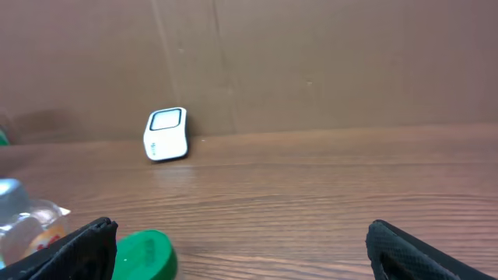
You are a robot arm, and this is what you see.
How much distance separates the camera from the green-lidded jar at pixel column 144, row 255?
223 mm.
How wide is the white barcode scanner at pixel column 166, row 134, for grasping purposes?
94 mm.
